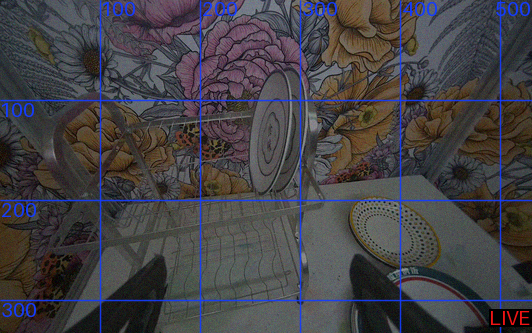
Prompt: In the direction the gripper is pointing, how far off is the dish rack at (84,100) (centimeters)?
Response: Ignoring sideways offset, the dish rack at (84,100) is ahead of the fingertips along the approach axis by 20.7 centimeters.

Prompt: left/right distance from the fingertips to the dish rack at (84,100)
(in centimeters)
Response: The left/right gap between the gripper fingers and the dish rack at (84,100) measures 23.9 centimeters to the left.

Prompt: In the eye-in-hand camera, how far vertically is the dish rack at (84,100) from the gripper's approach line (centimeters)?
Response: In the wrist view, the vertical jog that puts the tool tip in line with the dish rack at (84,100) is 4.1 centimeters up.

